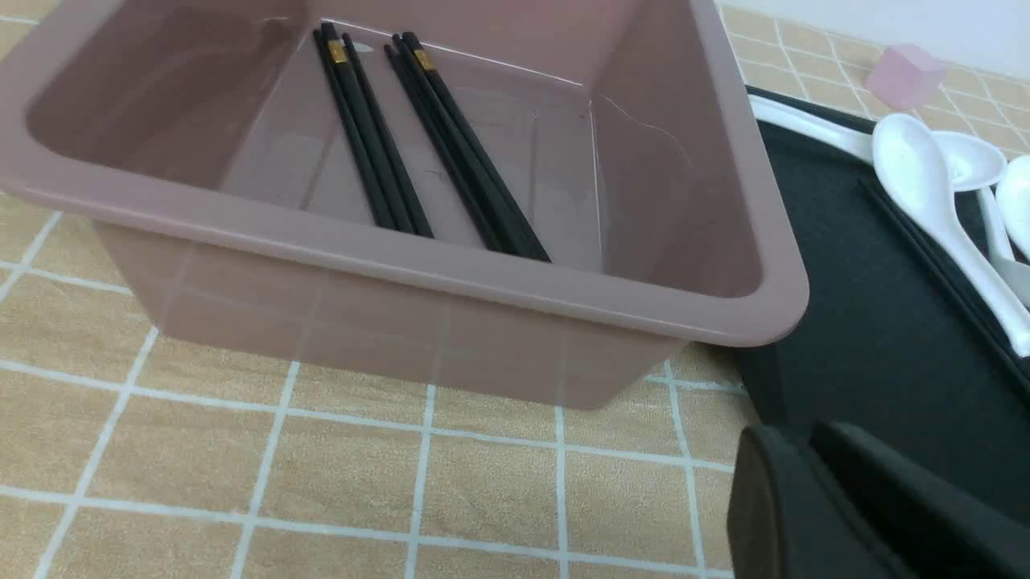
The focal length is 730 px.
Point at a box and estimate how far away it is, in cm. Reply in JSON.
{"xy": [401, 266], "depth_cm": 17.2}
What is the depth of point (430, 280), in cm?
17.4
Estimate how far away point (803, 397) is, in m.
0.295
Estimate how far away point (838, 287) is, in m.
0.356
